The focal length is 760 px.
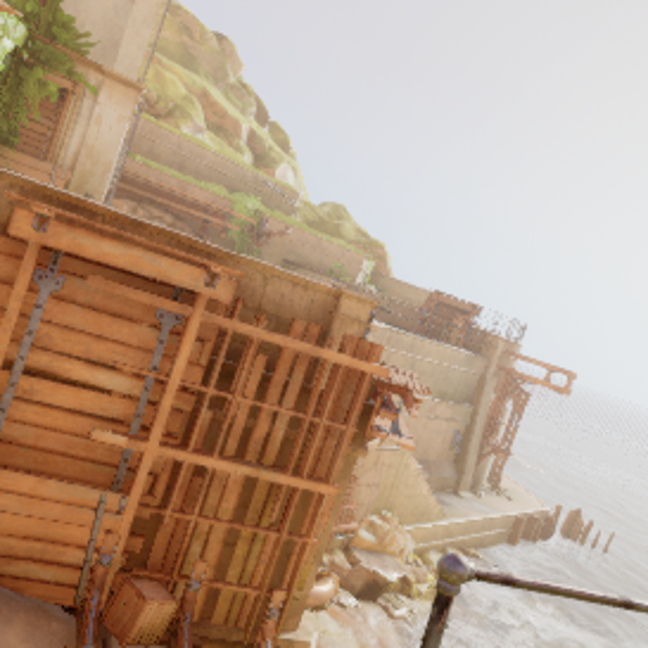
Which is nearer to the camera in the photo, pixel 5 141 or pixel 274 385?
pixel 274 385

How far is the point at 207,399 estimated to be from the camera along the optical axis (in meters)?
10.3

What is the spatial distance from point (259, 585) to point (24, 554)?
319 centimetres

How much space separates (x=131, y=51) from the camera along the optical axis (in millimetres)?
21519

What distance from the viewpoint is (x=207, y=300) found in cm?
1035

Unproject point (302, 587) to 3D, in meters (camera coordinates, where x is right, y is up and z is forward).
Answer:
(-0.27, -3.98, 11.35)

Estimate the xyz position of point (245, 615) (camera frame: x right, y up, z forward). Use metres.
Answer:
(-1.09, -4.30, 11.15)

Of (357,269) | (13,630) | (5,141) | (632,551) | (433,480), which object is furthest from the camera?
(632,551)

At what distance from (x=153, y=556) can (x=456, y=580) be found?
9115mm

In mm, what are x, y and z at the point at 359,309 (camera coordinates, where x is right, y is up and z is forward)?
(575, 181, 11101)

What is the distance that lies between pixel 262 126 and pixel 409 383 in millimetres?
35674

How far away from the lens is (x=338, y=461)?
36.0 ft

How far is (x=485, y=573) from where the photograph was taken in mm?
2362

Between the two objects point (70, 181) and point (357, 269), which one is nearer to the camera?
point (70, 181)

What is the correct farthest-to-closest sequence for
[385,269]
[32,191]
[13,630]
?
[385,269]
[32,191]
[13,630]

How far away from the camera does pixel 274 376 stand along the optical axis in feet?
35.4

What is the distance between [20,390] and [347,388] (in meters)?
4.27

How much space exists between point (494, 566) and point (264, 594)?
21540mm

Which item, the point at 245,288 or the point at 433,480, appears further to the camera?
the point at 433,480

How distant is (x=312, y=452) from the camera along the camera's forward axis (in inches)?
427

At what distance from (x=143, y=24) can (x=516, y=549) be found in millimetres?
25732

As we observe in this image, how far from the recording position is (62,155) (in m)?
21.2

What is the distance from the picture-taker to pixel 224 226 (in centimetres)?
2897
